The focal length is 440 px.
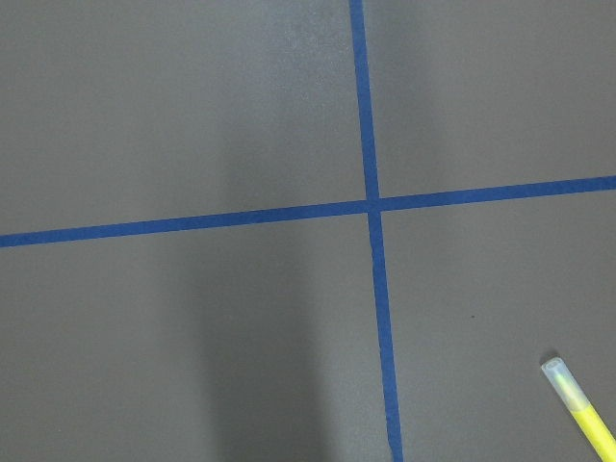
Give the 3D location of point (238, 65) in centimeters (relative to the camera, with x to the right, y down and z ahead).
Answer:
(-5.6, -13.0, 35.3)

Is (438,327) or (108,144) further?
(108,144)

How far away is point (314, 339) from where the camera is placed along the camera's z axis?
0.344m

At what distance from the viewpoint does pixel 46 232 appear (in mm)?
364

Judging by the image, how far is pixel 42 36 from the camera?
0.368 m

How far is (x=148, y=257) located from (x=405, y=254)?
20.3 centimetres

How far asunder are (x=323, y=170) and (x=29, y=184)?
0.800ft

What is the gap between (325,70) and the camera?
0.347 m

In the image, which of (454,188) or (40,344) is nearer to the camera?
(454,188)

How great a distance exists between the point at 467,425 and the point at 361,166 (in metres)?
0.212

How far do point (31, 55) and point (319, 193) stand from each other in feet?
0.878

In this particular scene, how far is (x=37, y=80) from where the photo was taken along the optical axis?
1.205ft

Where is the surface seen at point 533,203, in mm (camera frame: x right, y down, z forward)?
(169, -19, 332)

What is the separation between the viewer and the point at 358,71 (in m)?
0.345

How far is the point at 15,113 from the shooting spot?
36.8 centimetres

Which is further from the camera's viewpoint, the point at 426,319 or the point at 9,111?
the point at 9,111

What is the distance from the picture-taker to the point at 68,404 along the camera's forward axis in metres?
0.360

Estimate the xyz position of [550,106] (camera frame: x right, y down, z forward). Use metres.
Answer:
(0.181, -0.092, 0.332)

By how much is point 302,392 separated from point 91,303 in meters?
0.184

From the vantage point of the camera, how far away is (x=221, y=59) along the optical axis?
1.162 ft

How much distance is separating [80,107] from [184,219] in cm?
12.8
